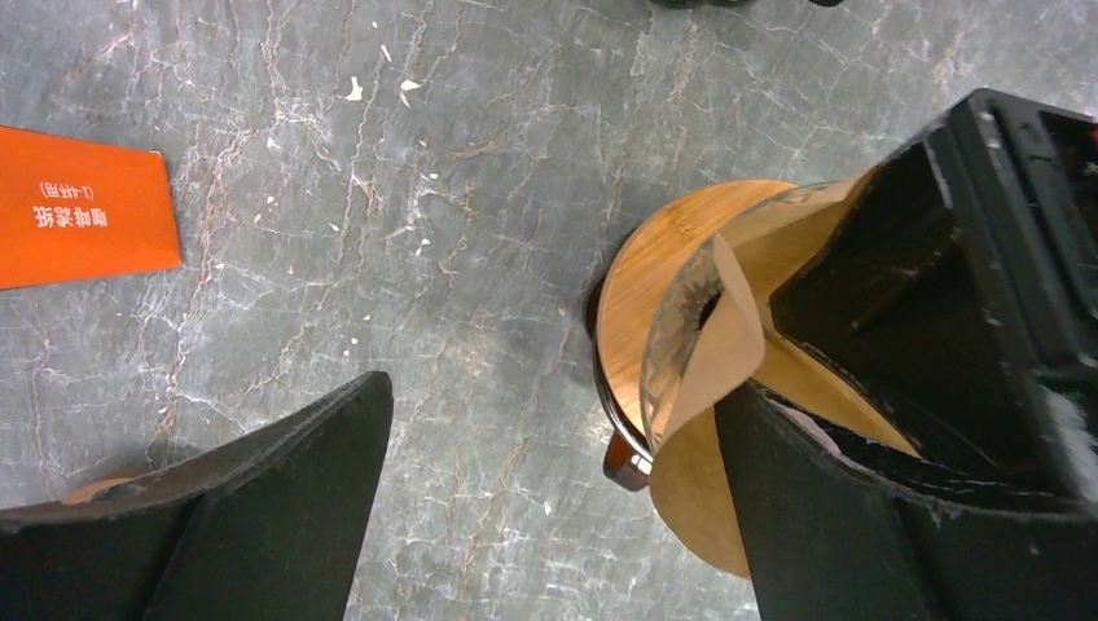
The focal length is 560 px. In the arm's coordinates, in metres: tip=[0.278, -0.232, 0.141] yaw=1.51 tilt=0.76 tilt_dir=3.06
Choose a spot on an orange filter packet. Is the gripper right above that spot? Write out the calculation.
Orange filter packet: at (86, 193)
Spot straight below the gripper: (546, 317)
Offset right in the image ≈ -0.169 m
Offset up in the image ≈ 0.056 m
Image right, in the arm's axes = (cos(yaw), sin(yaw)) = (cos(1.51), sin(1.51)) = (0.061, 0.998)
Image up, in the arm's axes = (-sin(yaw), cos(yaw)) = (-0.998, 0.061)
Move = offset right × image right + offset up × image up = -0.169 × (0.061, 0.998) + 0.056 × (-0.998, 0.061) = (-0.066, -0.165) m
Goal = tip + move = (0.278, -0.232) + (-0.066, -0.165) = (0.212, -0.397) m
Length of the move = √((-0.066)² + (-0.165)²) = 0.178 m
Lined up (within 0.02 m)? 0.178 ≥ 0.02, so no
